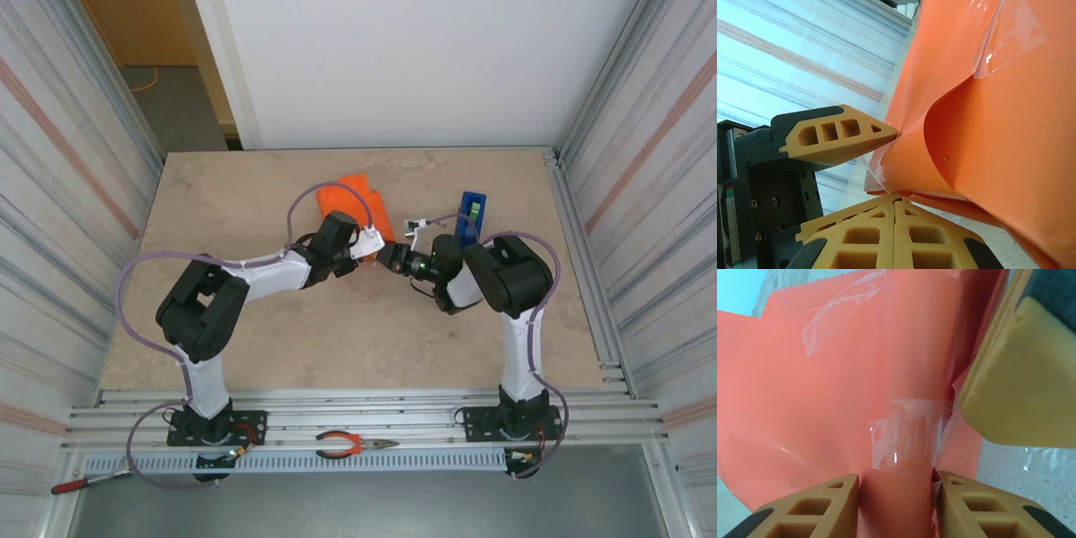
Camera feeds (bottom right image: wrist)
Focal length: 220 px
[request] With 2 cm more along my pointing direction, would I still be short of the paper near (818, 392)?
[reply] yes
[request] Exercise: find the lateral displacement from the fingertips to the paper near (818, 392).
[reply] left by 4 cm
